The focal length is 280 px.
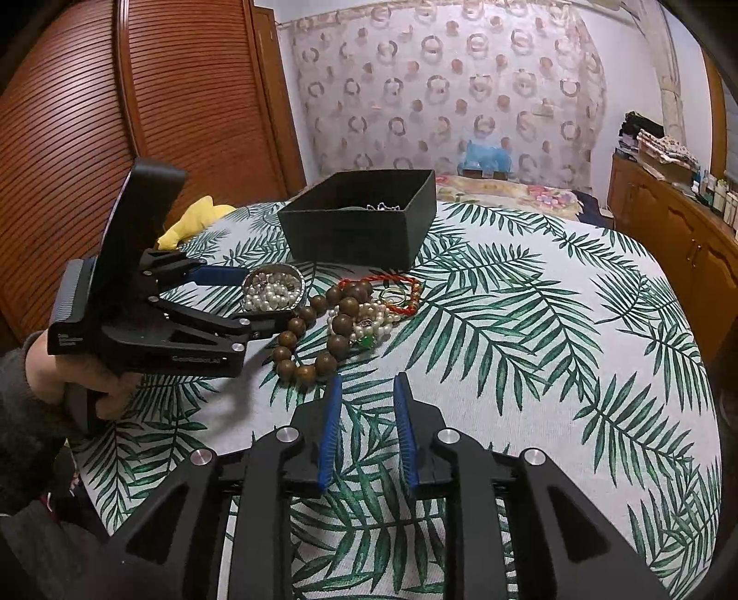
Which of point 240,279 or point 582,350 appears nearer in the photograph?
point 582,350

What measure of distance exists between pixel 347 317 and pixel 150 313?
12.2 centimetres

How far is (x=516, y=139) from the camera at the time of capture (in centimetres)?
149.7

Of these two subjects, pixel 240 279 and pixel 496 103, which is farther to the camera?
pixel 496 103

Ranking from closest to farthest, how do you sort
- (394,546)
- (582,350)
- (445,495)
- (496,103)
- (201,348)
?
1. (445,495)
2. (394,546)
3. (201,348)
4. (582,350)
5. (496,103)

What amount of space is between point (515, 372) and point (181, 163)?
1167 millimetres

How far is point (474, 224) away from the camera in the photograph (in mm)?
295

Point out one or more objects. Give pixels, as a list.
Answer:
- louvred wooden door (138, 101)
- ring-patterned curtain (443, 88)

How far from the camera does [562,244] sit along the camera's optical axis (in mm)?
245

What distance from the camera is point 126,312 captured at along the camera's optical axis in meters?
0.107

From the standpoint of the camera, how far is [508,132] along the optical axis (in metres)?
1.495

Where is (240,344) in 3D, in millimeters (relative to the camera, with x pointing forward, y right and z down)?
(144, -69, 18)

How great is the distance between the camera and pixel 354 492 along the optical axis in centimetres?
11.9

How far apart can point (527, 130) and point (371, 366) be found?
2.075 metres

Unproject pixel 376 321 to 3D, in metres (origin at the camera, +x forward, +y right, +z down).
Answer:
(0.188, 0.006, 0.006)

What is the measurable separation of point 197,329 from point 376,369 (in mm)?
108

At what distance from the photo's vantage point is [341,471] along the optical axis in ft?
0.421

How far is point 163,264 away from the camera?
0.585 ft
